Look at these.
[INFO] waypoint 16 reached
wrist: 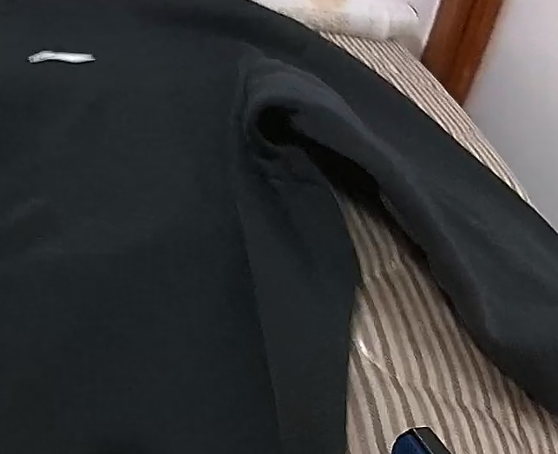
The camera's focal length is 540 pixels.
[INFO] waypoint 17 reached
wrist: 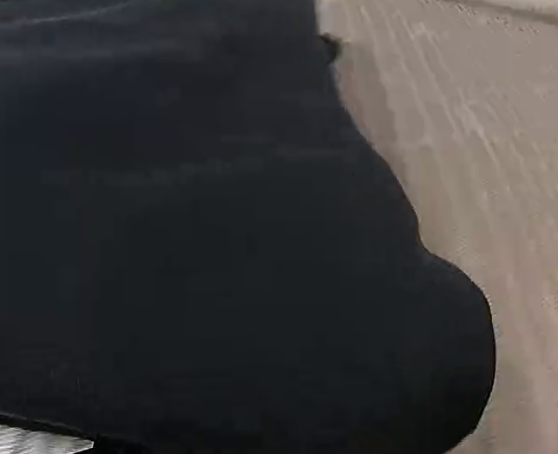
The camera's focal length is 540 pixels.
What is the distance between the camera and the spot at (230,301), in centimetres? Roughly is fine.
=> 11 centimeters.
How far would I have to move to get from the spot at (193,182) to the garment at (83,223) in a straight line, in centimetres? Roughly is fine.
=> It's about 3 centimeters.
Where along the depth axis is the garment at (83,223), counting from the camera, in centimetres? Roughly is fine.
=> Close to 12 centimeters.
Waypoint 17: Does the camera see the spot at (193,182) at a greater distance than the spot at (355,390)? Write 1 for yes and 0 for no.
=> 1
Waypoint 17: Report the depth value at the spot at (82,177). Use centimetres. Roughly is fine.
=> It's roughly 13 centimeters from the lens.
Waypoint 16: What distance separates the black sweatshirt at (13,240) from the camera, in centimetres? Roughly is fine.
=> 21 centimeters or so.
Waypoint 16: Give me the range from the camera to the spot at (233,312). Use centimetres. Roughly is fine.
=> Roughly 22 centimeters from the viewpoint.
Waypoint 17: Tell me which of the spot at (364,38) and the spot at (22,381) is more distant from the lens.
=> The spot at (364,38) is further.
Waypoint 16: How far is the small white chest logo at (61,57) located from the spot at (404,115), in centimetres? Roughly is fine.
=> Looks like 24 centimeters.
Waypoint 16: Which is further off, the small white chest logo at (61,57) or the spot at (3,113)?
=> The small white chest logo at (61,57), by depth.
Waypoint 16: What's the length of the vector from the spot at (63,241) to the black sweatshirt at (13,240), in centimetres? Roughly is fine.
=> Around 2 centimeters, point to point.
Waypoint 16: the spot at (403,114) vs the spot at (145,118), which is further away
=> The spot at (403,114), I'd say.
